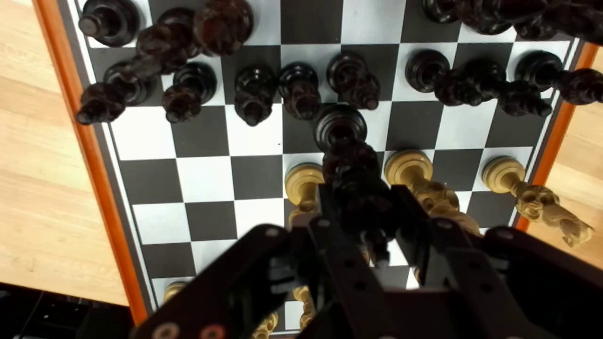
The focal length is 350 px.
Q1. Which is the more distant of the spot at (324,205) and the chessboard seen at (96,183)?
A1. the chessboard seen at (96,183)

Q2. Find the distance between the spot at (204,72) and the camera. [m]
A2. 0.222 m

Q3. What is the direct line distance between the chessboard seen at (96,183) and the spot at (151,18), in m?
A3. 0.135 m

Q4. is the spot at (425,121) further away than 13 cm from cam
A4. yes

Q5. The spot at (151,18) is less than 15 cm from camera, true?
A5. no

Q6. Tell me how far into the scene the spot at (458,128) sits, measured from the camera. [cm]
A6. 26.1 cm

